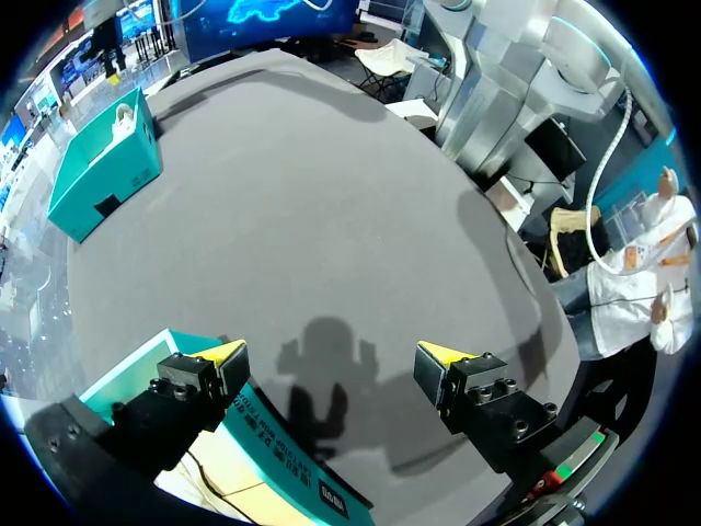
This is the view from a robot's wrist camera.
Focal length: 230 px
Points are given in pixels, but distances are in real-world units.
| line length point (337, 372) to point (452, 340) | 192 mm |
| camera range to point (535, 273) | 415 mm |
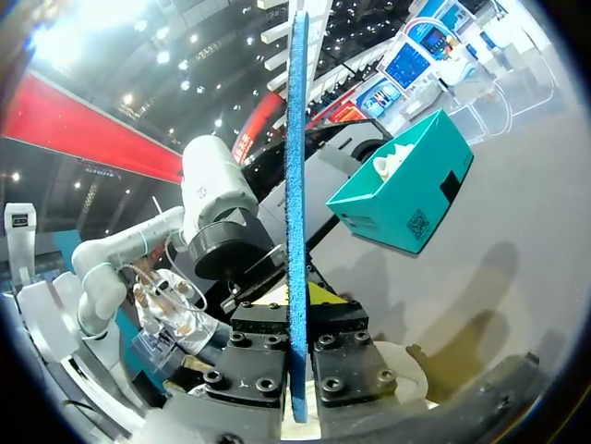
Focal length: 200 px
| line length point (390, 143) to point (223, 213) | 559 mm |
| camera range to point (262, 344) | 64 mm |
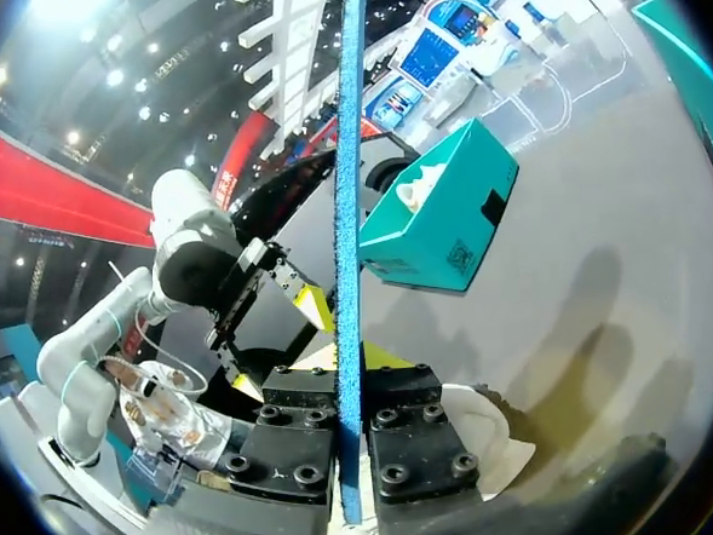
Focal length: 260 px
| line length point (173, 419) to point (254, 189) | 2194 mm |
| camera range to point (254, 189) | 2396 mm |
